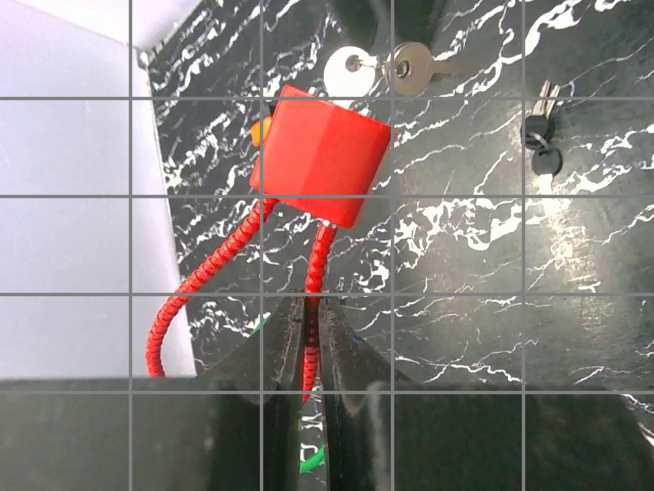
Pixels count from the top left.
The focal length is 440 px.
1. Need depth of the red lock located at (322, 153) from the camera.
About 122 millimeters
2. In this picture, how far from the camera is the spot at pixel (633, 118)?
About 338 millimeters
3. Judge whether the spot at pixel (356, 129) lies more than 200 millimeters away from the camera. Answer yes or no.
No
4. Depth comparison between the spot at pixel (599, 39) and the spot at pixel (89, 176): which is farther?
The spot at pixel (89, 176)
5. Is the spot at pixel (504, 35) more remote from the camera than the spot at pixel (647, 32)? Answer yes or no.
Yes
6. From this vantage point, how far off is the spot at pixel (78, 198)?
About 679 millimeters
